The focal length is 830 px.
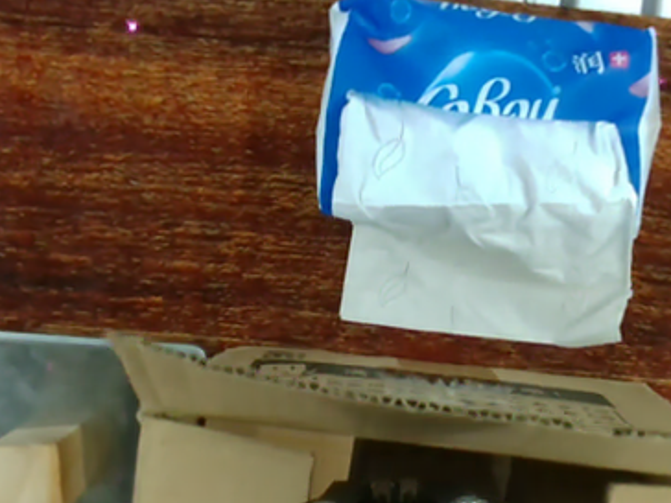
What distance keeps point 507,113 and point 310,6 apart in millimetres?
117

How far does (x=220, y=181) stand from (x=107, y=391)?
11.3 cm

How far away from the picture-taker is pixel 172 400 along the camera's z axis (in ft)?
0.834

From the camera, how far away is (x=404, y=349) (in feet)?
1.346

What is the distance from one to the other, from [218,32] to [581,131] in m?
0.178

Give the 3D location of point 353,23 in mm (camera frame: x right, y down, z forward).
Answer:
(8, -100, 370)

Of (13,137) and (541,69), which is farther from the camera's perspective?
(13,137)

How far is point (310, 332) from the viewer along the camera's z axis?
1.351ft

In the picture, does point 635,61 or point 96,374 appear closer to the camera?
point 635,61

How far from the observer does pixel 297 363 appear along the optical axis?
0.365 metres

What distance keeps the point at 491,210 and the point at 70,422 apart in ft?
0.721

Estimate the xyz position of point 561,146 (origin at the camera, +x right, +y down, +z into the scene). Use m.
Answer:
(0.096, -0.045, 0.351)

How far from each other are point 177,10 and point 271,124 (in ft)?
0.226

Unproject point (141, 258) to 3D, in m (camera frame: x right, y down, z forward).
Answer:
(-0.094, 0.004, 0.414)

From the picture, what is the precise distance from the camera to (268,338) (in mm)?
413

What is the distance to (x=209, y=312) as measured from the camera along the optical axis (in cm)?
41.3

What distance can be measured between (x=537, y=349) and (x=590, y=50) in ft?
0.476

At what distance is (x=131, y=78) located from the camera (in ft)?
1.347

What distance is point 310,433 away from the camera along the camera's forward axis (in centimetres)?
25.9

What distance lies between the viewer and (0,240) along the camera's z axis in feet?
1.364

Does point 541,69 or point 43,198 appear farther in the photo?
point 43,198
